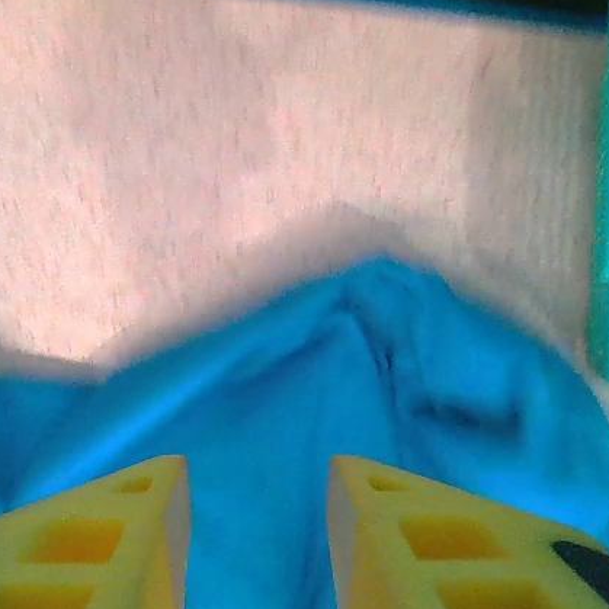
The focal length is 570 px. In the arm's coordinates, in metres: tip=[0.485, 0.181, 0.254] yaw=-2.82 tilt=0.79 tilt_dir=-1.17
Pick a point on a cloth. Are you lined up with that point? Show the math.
Cloth: pixel (371, 362)
Going straight down, the gripper lands at: (290, 470)
Gap right in the image ≈ 0.044 m
Gap up in the image ≈ 0.054 m
Image right, in the arm's axes = (cos(yaw), sin(yaw)) = (cos(-2.82), sin(-2.82)) = (-0.949, -0.316)
Image up, in the arm's axes = (-sin(yaw), cos(yaw)) = (0.316, -0.949)
Move = gap right * image right + gap up * image up = 0.044 * (-0.949, -0.316) + 0.054 * (0.316, -0.949) = (-0.025, -0.065) m
Target = tip + move = (0.485, 0.181) + (-0.025, -0.065) = (0.460, 0.116) m
Distance to move = sqrt((-0.025)^2 + (-0.065)^2) = 0.070 m
Lined up (within 0.02 m)? 0.070 >= 0.02, so no
